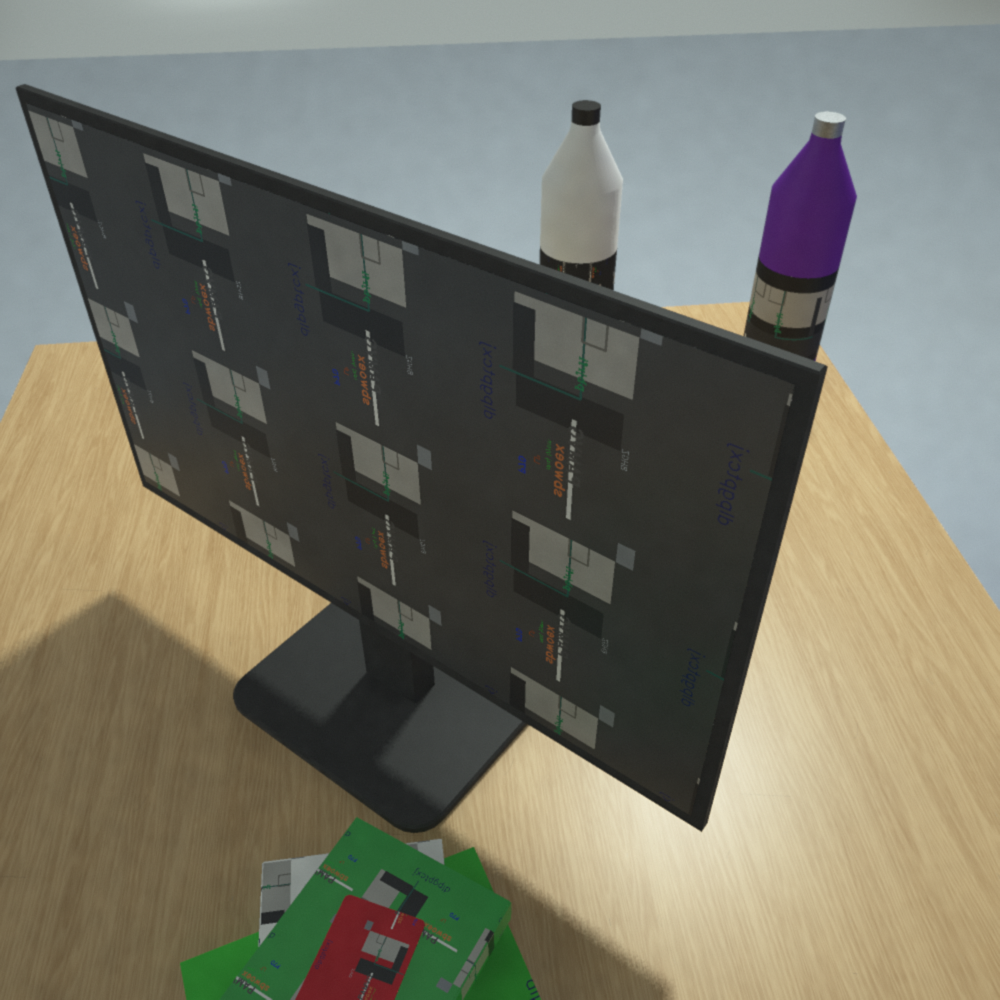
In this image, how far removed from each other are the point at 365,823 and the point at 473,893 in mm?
87

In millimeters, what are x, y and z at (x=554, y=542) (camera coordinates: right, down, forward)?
(31, 24, 556)

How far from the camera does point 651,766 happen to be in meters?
0.618

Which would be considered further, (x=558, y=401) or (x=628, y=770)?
(x=628, y=770)

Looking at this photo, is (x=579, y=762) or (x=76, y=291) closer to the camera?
(x=579, y=762)

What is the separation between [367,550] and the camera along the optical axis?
692 millimetres

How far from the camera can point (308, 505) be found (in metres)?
0.710

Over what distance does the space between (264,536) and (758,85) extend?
4360 mm

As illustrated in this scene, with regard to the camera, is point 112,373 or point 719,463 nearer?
point 719,463

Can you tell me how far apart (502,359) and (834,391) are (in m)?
0.767

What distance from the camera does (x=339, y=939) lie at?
584mm

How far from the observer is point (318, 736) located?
30.59 inches

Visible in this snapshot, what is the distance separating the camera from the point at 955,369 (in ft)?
8.821

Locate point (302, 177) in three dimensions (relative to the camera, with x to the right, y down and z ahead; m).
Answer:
(-0.748, -1.222, 3.673)

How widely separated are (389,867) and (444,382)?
31.3 cm

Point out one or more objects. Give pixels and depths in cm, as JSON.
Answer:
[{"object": "bottle", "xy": [803, 243], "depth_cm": 102.0}]

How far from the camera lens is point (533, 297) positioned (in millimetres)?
464

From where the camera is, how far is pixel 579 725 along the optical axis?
2.113ft
